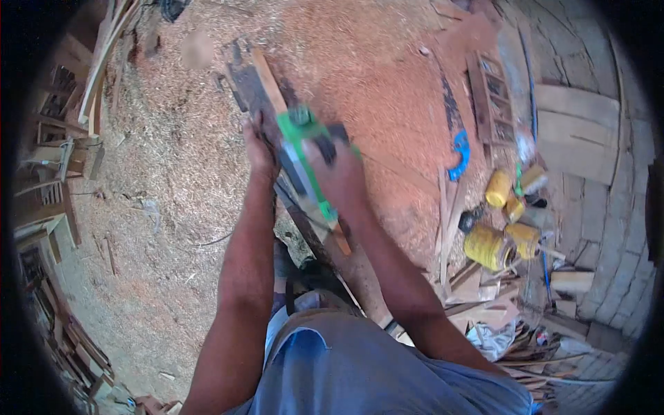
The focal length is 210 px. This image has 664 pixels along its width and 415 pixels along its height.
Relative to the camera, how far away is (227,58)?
1.342ft

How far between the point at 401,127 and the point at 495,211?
655 mm

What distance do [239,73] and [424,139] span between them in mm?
567

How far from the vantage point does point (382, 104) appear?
533 millimetres

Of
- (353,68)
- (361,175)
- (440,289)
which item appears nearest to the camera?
(361,175)

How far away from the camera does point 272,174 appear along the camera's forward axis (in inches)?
16.94

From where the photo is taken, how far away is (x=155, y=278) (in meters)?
0.948

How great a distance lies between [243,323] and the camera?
22.9 centimetres

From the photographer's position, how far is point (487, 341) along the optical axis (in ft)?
3.692

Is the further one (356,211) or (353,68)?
(353,68)

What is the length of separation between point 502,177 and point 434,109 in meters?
0.414

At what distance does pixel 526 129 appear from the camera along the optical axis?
648 mm

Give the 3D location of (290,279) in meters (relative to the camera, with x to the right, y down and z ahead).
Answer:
(-0.154, 0.217, 0.653)

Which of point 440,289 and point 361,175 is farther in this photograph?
point 440,289

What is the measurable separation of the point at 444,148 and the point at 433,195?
0.541 feet

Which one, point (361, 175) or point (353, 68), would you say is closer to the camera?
point (361, 175)

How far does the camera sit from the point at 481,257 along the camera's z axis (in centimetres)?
67.9

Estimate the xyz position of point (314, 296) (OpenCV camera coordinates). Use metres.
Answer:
(-0.070, 0.247, 0.589)

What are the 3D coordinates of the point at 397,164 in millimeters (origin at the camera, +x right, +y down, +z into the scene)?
(171, -140, 584)

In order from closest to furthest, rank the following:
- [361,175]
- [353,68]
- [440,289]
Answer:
[361,175] → [353,68] → [440,289]

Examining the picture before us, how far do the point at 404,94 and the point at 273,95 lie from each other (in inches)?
15.37

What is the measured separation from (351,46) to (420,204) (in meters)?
0.533

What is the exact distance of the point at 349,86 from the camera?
0.498m
